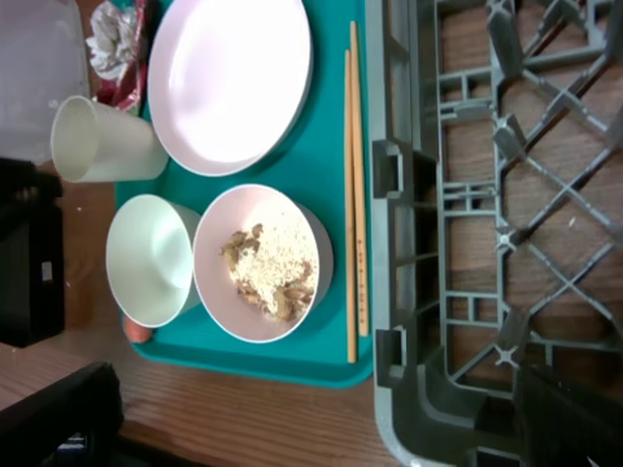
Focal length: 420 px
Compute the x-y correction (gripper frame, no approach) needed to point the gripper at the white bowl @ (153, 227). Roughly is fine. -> 16 centimetres left; 10 centimetres down
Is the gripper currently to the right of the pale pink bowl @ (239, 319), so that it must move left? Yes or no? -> yes
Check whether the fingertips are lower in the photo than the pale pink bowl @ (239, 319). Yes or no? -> yes
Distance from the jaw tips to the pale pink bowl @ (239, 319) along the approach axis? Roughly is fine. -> 21 centimetres
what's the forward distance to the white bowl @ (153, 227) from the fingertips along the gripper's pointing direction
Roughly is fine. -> 31 centimetres
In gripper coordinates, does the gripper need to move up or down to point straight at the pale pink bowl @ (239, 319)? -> down
